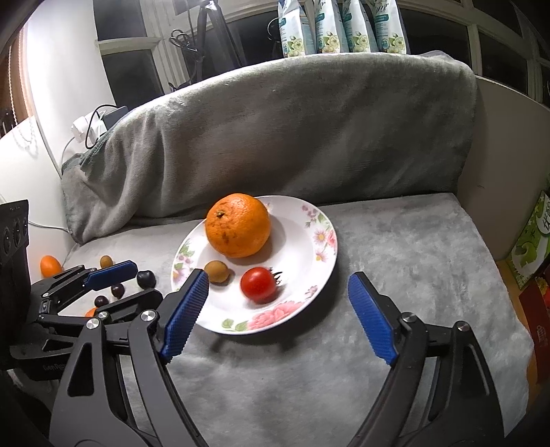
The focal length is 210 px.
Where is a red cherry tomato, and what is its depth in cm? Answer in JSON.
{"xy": [259, 284], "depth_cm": 18.2}
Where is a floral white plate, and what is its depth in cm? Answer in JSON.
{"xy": [309, 237], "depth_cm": 22.6}
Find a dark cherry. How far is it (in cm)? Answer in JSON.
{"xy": [146, 279], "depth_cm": 23.0}
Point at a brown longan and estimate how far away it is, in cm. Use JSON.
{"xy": [217, 272], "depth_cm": 21.3}
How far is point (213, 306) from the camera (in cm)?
18.6
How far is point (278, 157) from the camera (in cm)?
25.6
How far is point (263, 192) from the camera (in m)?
0.29
